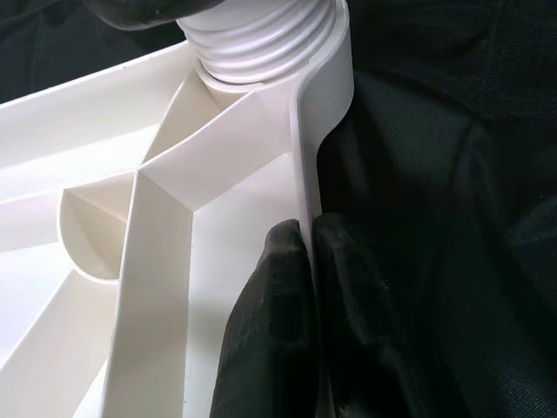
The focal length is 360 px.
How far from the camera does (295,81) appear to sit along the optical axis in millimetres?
112

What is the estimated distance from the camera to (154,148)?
137 millimetres

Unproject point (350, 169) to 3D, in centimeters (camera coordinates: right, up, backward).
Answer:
(2.6, 1.4, -13.2)

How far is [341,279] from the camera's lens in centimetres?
6.5

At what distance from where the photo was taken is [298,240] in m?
0.08

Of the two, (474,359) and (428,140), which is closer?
(474,359)

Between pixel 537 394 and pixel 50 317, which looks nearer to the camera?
pixel 537 394

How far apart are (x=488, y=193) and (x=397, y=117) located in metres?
0.04

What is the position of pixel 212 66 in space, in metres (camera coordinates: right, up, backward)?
(-0.023, 0.048, -0.119)

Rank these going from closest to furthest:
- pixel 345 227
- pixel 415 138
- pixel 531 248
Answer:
pixel 345 227
pixel 531 248
pixel 415 138

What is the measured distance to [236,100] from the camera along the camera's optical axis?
11.7 cm

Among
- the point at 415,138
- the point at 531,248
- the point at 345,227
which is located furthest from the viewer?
the point at 415,138

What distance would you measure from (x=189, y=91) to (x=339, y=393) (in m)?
0.13

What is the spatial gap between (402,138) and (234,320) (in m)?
0.09

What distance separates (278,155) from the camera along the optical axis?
0.14 m

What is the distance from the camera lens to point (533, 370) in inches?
3.35

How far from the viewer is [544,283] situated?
3.66 inches

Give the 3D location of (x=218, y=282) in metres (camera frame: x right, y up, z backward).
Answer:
(-0.023, -0.027, -0.130)

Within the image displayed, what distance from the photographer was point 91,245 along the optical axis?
0.452 ft

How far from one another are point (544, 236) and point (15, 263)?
223mm

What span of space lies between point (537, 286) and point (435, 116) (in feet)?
0.21

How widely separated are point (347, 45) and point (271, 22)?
2.9 cm

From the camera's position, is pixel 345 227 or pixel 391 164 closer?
pixel 345 227
